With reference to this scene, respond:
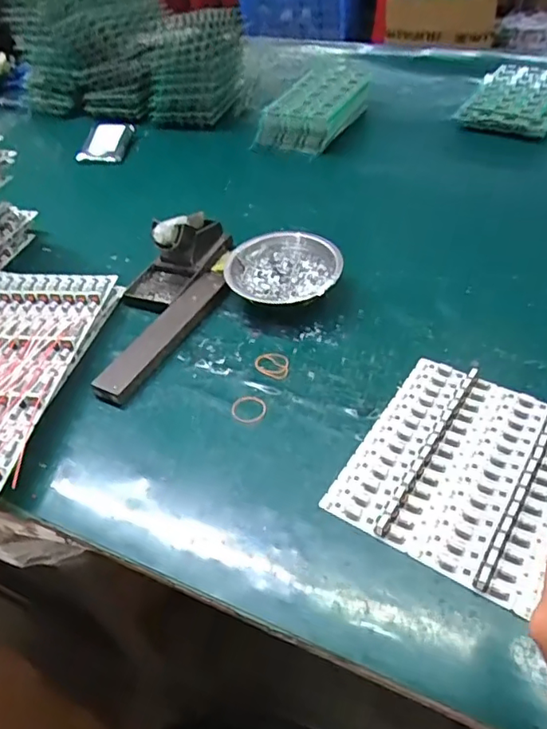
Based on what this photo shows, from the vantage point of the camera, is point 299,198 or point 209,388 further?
point 299,198

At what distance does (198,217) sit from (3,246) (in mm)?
273

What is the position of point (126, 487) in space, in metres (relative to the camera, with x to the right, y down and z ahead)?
(-0.124, 0.104, 0.474)

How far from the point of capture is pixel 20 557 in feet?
1.78

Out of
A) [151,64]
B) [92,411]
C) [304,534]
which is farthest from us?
[151,64]

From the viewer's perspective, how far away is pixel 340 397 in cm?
52.5

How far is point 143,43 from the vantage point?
98.5 centimetres

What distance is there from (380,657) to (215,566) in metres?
0.13

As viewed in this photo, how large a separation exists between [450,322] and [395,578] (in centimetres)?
28.4

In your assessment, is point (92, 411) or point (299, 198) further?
point (299, 198)

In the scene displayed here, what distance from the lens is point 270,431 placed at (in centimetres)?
49.9

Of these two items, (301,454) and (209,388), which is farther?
(209,388)

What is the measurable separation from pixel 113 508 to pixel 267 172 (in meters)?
0.56

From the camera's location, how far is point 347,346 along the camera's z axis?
57.4cm

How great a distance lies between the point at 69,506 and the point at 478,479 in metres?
0.33

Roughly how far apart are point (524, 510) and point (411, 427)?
0.361 ft

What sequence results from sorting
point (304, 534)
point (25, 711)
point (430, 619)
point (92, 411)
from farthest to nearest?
point (25, 711) → point (92, 411) → point (304, 534) → point (430, 619)

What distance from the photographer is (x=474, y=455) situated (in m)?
0.46

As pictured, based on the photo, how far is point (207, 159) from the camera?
890 mm

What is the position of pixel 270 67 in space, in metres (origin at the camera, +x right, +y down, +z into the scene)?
(-0.006, -0.589, 1.113)

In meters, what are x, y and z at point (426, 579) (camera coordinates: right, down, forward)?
(0.107, 0.151, 0.393)

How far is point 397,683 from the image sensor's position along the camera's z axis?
0.35 meters

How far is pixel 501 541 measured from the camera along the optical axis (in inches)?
15.53
